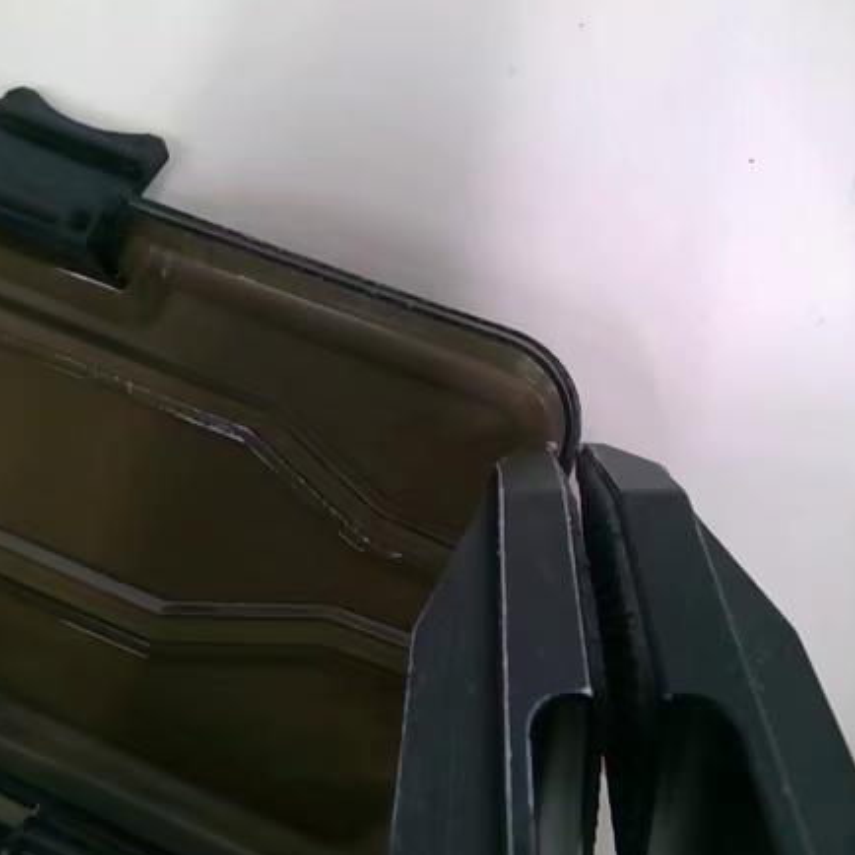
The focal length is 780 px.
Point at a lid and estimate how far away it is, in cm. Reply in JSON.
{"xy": [217, 414], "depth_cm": 12.2}
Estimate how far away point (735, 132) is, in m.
0.133
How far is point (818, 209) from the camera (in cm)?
12.9
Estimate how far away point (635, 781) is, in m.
0.062
